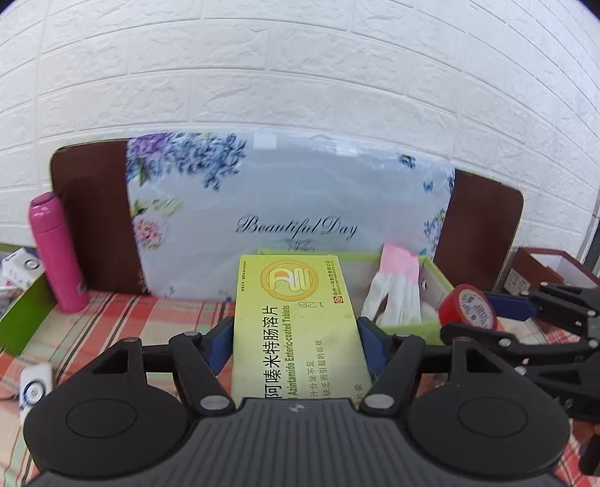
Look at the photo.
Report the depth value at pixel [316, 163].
It's 351 millimeters away.
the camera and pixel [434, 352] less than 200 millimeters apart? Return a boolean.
True
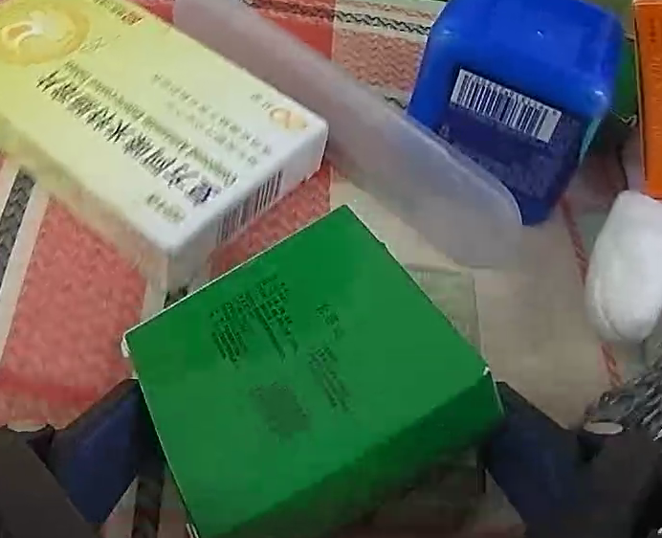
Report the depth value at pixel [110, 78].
It's 200 millimeters away.
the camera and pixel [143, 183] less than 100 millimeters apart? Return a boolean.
False
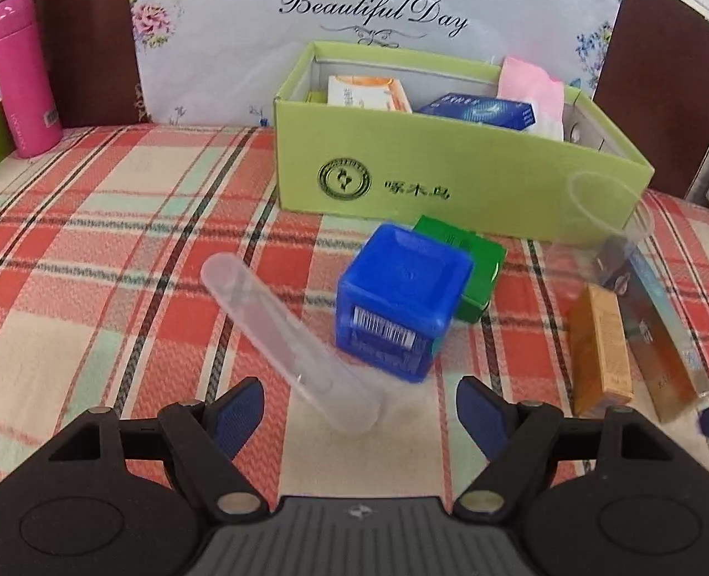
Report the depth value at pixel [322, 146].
It's 255 millimeters away.
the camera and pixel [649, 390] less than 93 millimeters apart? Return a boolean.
False
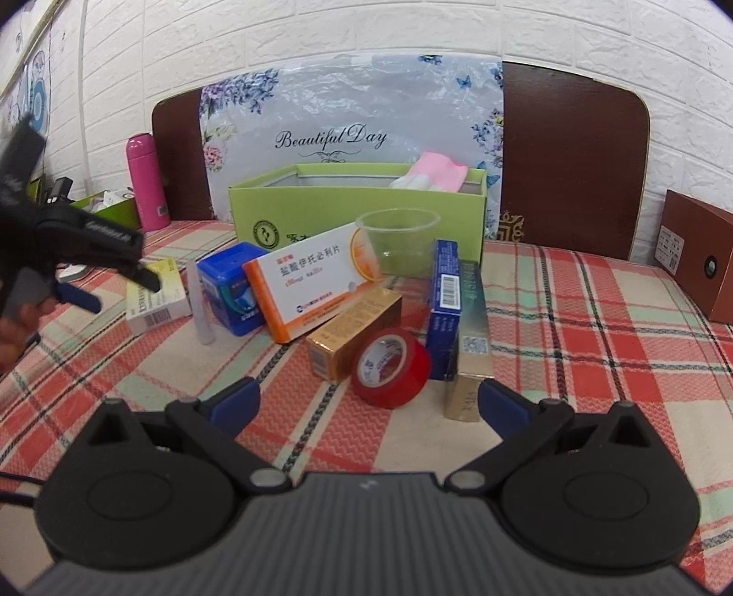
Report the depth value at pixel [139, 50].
It's 470 millimeters away.
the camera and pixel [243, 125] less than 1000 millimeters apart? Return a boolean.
True
